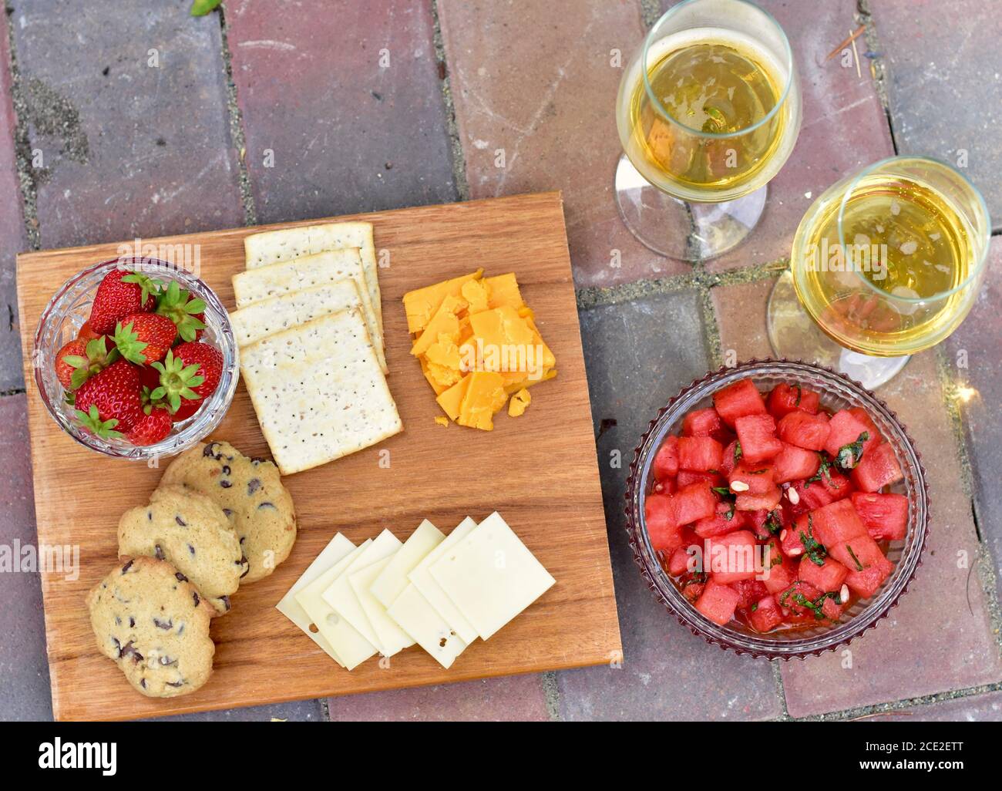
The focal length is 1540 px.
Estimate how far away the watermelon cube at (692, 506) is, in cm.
69.7
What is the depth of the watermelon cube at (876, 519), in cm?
70.1
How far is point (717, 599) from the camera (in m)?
0.697
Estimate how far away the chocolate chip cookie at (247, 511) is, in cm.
71.8
